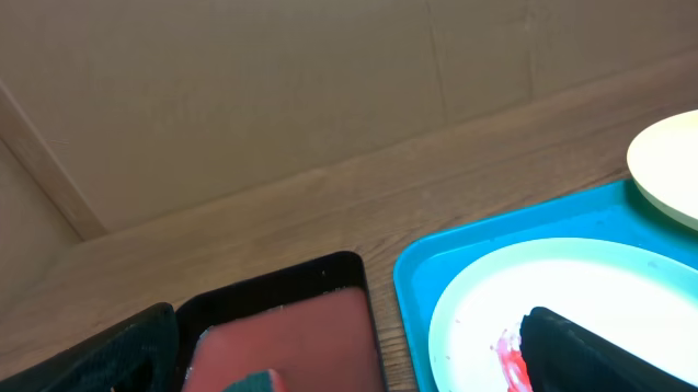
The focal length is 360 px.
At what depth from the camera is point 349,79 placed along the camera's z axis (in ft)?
1.882

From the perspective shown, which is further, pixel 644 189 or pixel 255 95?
pixel 255 95

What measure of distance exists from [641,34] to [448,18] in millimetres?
321

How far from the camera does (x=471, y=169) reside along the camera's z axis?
470mm

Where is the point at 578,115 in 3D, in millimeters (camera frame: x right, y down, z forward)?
(329, -116, 505)

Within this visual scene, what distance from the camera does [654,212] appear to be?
12.14 inches

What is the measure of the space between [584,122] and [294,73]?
429 mm

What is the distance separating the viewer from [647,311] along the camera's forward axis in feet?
0.773

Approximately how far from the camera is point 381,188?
19.69 inches

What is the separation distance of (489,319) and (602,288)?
0.280 ft

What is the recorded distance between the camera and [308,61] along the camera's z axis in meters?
0.558

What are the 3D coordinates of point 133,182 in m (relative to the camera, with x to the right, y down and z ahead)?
(-0.389, -0.025, 0.639)

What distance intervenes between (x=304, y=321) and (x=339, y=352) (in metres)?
0.053

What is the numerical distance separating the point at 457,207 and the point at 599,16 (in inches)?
16.61

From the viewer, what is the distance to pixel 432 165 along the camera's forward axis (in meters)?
0.512

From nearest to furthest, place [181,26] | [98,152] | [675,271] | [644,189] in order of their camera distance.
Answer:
[675,271] < [644,189] < [181,26] < [98,152]

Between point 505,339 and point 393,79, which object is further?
point 393,79

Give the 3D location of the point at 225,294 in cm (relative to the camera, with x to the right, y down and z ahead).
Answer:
(-11.9, 9.4, 34.0)

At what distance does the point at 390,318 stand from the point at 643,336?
0.569ft

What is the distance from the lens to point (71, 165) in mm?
619

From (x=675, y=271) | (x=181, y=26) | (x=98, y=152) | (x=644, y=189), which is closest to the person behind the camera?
(x=675, y=271)

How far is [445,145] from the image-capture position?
0.554m

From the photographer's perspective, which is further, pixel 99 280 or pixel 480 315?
pixel 99 280
